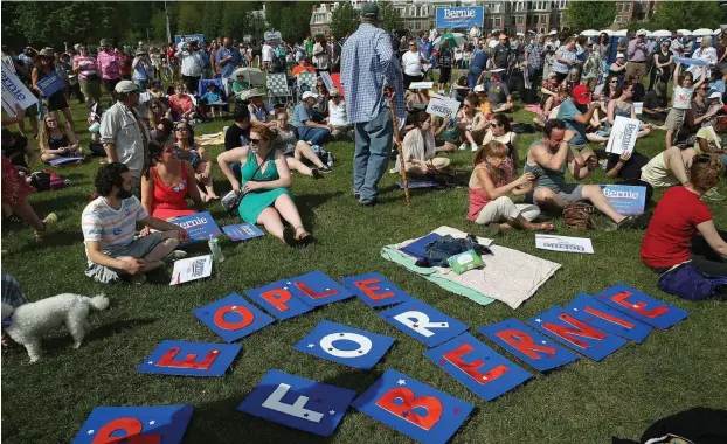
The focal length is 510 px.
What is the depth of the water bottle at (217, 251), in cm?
566.0
